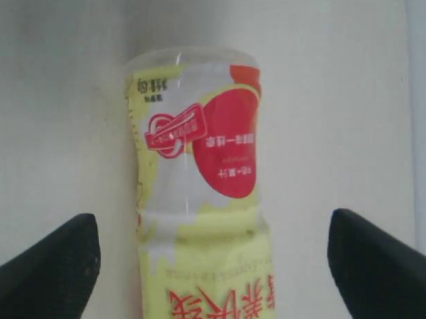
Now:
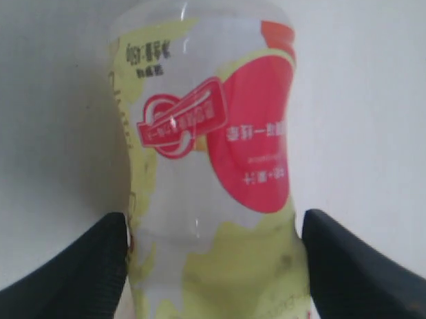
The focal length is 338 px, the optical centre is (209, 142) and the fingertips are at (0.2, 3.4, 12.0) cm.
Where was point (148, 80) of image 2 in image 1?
[152, 104]
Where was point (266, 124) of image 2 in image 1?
[236, 136]
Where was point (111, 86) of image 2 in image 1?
[126, 106]
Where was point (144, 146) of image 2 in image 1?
[149, 149]
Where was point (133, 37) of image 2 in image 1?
[143, 74]
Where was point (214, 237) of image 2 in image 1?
[197, 214]
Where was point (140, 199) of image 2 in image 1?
[145, 187]
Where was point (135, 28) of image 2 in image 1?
[144, 68]
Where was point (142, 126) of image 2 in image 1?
[148, 135]
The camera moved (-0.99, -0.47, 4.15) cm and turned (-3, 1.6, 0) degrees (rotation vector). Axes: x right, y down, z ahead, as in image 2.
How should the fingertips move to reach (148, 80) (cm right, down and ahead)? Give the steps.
In image 1: (152, 104)
Lens distortion: small
With the camera's turn undone = (152, 104) rotated by (3, -1.6, 0) degrees = (142, 86)
Parallax in x = 142 - 148 = -6 px, too small to triangulate
Depth by eye ≈ 10.0 cm
Right of the camera = (x - centre x) * depth / focal length = (148 - 209) * 10.0 / 338 = -1.8 cm
Down from the camera = (y - centre y) * depth / focal length = (80 - 142) * 10.0 / 338 = -1.8 cm
Offset = (right, down, depth) - fingertips = (-1.8, -1.8, 10.0) - (0.2, 3.4, 12.0) = (-2.0, -5.2, -2.0) cm
Between the fingers? no
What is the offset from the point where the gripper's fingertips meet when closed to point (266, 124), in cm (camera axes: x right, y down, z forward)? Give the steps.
In image 1: (236, 136)
Lens distortion: small
With the camera's turn undone = (236, 136) rotated by (3, -1.6, 0) degrees = (227, 118)
Parallax in x = 227 - 266 = -39 px
Pixels from centre = 227 - 209 = 18 px
Depth = (focal length * move right - pixels from centre * move ahead) / parallax = (338 * (-0.99) - 18 * 4.15) / (-39) = (-334.62 - 74.7) / (-39) = -409.32 / (-39) = 10.5 cm
Right of the camera = (x - centre x) * depth / focal length = (266 - 209) * 10.5 / 338 = 1.8 cm
Down from the camera = (y - centre y) * depth / focal length = (124 - 142) * 10.5 / 338 = -0.6 cm
Offset = (right, down, depth) - fingertips = (1.8, -0.6, 10.5) - (0.2, 3.4, 12.0) = (1.6, -4.0, -1.5) cm
Between the fingers? no
